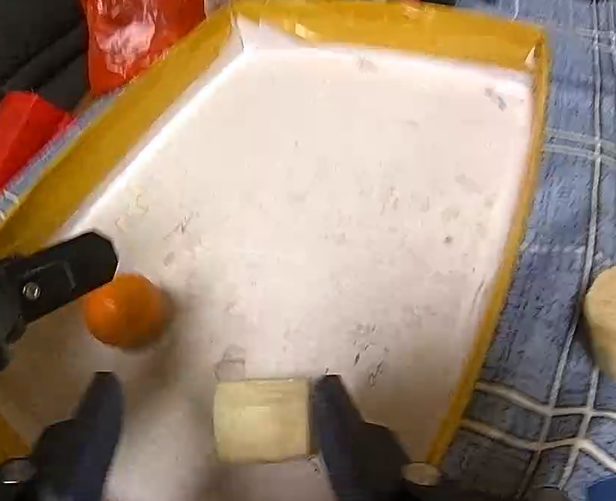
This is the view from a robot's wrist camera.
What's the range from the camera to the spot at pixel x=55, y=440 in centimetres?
7.7 cm
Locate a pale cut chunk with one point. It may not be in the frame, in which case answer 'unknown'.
x=261, y=419
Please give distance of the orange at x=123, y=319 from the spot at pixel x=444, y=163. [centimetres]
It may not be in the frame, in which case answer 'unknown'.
16.9 cm
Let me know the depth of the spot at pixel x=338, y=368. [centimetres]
17.0 cm
